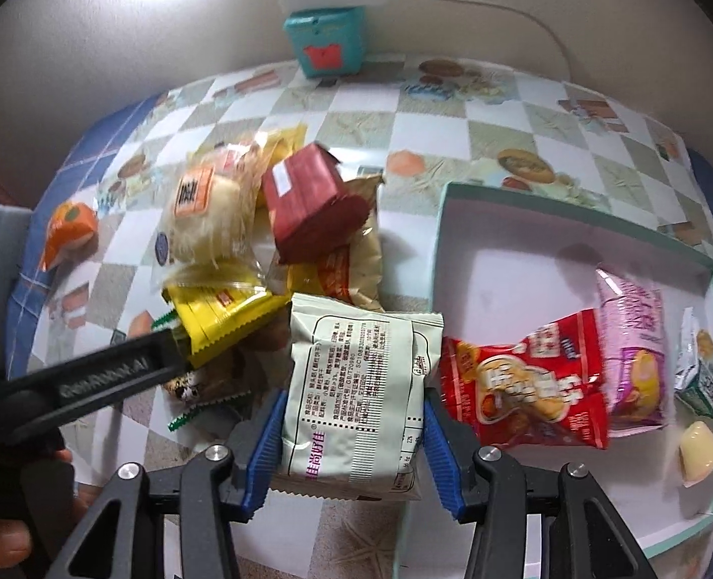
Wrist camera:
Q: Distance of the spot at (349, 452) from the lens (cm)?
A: ~9.1 cm
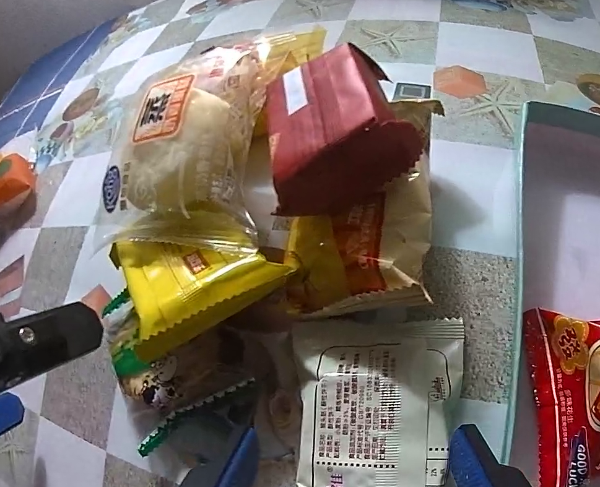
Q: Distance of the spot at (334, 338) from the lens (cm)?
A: ~14.1 cm
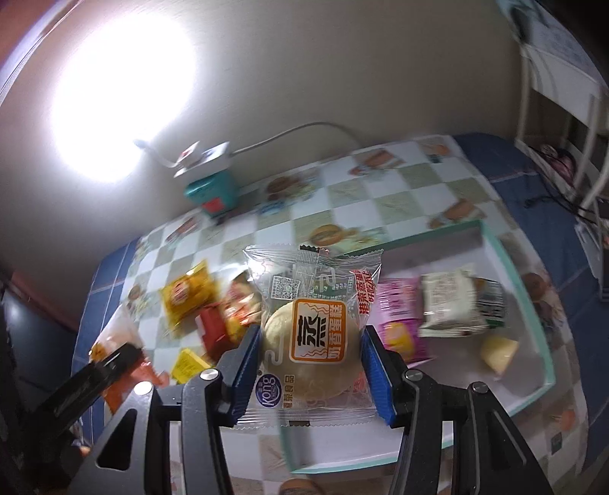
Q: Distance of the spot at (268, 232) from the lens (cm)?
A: ~38.0 cm
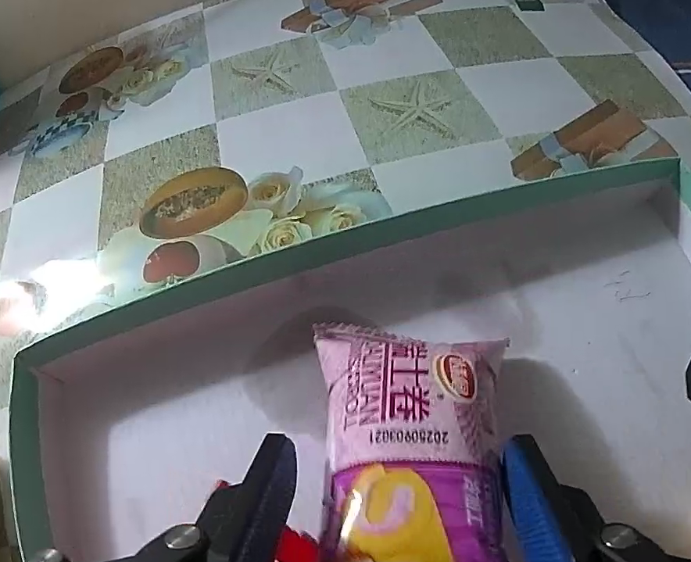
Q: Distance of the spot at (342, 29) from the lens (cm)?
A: ~27.4 cm
